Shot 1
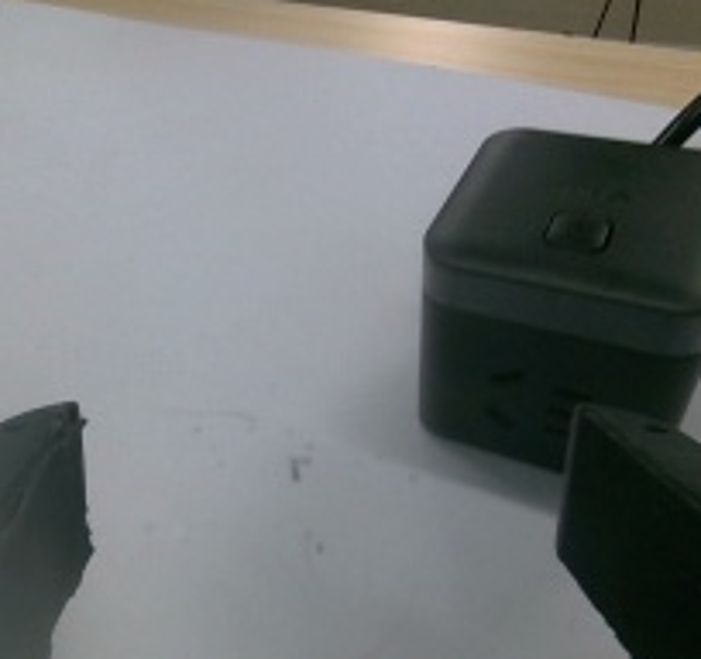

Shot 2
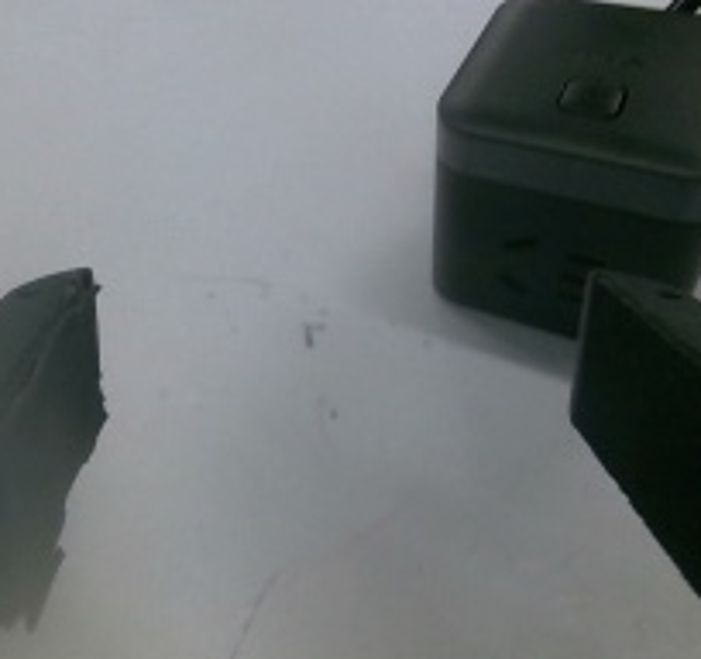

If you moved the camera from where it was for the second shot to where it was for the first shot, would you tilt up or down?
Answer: up
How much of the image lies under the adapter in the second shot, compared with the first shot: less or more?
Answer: more
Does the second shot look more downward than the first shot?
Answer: yes
